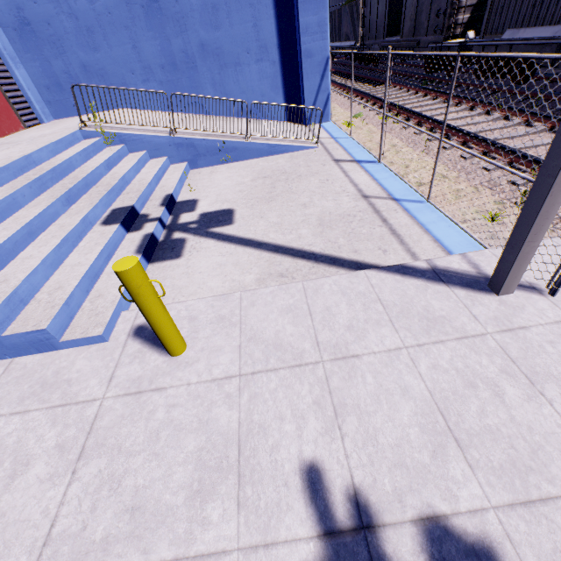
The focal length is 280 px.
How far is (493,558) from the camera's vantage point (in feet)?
5.30

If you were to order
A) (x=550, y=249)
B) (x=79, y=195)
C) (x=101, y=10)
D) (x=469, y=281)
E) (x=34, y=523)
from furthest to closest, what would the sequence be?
(x=101, y=10) → (x=79, y=195) → (x=550, y=249) → (x=469, y=281) → (x=34, y=523)

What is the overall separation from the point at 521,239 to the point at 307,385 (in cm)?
244

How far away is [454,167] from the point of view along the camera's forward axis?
6.06 meters

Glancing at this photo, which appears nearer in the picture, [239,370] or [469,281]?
[239,370]

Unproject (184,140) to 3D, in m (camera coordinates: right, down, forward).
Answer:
(-2.70, -3.93, 7.89)

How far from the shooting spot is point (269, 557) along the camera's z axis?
1745mm

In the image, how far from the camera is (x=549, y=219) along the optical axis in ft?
8.15

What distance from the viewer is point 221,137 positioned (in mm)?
8203

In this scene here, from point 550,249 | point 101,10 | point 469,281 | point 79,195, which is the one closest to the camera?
point 469,281

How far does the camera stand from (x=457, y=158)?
20.8 ft

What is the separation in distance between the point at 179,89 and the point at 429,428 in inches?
476

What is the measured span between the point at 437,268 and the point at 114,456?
3.91m

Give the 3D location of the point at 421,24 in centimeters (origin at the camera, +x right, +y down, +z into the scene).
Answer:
(682, -1243, 1360)

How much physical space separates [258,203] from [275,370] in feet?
13.4

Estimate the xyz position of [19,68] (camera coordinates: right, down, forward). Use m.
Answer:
(-8.37, -6.80, 9.01)

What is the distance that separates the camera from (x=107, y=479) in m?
2.21

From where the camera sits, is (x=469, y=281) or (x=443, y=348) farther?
(x=469, y=281)

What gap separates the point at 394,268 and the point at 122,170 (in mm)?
6578

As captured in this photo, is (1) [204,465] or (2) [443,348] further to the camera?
(2) [443,348]

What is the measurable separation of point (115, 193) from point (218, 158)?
3375mm

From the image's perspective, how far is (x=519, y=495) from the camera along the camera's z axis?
71.2 inches

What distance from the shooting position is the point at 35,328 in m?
3.13
